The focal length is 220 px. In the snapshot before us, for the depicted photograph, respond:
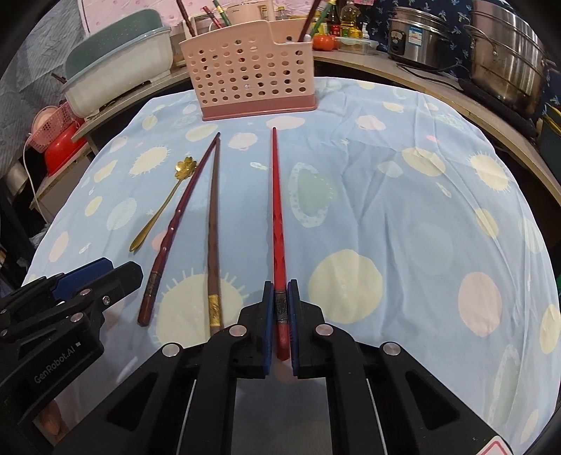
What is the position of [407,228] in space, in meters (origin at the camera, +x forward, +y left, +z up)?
(0.141, -0.092, 0.005)

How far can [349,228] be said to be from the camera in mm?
149

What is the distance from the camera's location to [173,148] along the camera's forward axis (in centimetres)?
25.5

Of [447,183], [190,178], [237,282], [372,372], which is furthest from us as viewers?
[190,178]

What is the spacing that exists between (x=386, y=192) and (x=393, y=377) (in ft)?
0.482

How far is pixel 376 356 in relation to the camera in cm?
6.5

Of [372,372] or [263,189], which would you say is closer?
[372,372]

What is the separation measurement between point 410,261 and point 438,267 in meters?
0.023

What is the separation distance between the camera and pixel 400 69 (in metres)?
0.422

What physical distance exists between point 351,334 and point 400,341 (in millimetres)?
30

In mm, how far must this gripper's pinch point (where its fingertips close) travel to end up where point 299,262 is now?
23

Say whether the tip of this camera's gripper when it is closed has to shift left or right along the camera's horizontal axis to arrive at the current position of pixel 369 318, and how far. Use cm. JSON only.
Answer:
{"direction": "right", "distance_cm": 4.9}

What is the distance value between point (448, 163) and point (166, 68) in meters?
0.786

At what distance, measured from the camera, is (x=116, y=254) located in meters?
0.158

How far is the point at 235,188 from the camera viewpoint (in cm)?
18.6

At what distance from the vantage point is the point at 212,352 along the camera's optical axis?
6.3 centimetres

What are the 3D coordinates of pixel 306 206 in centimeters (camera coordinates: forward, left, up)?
(16.5, -1.8, 2.2)

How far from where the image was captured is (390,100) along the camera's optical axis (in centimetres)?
27.3

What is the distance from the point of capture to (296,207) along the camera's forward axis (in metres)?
0.165

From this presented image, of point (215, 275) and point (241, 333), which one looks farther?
point (215, 275)

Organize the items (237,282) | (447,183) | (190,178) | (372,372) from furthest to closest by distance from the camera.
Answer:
1. (190,178)
2. (447,183)
3. (237,282)
4. (372,372)

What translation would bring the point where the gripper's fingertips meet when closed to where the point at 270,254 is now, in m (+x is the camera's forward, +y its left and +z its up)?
(0.015, 0.009, 0.024)

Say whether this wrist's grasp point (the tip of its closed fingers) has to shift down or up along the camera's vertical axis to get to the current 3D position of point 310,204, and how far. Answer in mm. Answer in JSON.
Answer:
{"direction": "up", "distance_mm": 60}

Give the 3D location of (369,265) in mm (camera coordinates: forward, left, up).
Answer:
(130, -55, -19)

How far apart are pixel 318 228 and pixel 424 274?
3.20 inches

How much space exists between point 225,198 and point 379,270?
133 mm

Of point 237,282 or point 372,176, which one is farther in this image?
point 372,176
